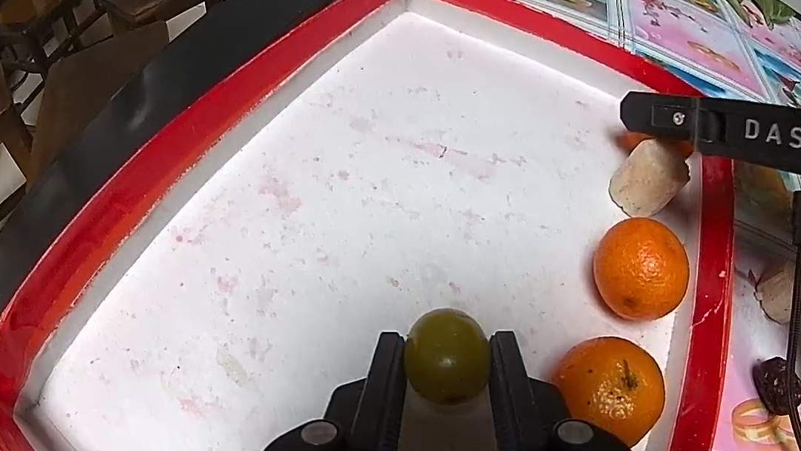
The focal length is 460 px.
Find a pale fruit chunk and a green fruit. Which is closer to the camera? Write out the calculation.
Pale fruit chunk: at (652, 174), depth ≈ 17.4 cm
Green fruit: at (445, 342), depth ≈ 11.2 cm
Compare the depths: 11.2 < 17.4
Closer: green fruit
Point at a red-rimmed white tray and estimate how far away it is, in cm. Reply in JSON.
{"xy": [416, 151], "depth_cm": 19.1}
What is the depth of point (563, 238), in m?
0.177
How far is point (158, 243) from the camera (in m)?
0.147
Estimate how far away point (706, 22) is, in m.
0.366
